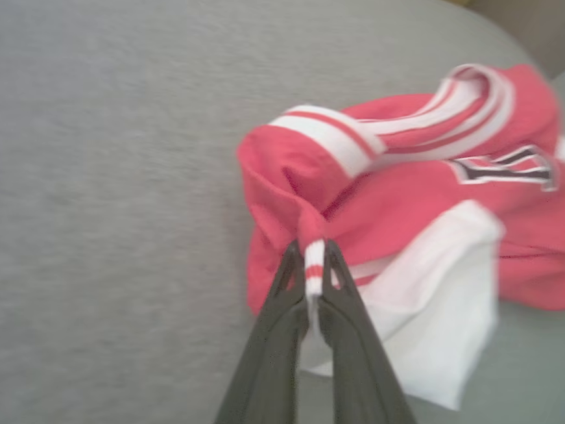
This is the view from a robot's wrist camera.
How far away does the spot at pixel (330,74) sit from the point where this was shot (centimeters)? 22.6 centimeters
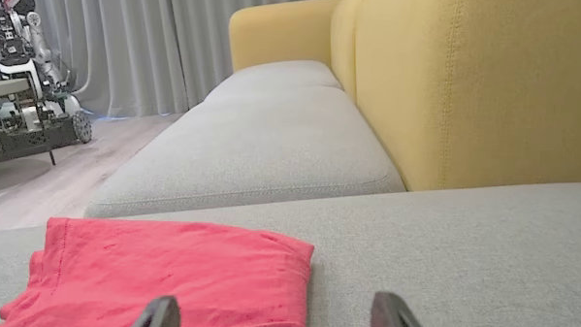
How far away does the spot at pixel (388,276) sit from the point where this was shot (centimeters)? 37.9 centimeters
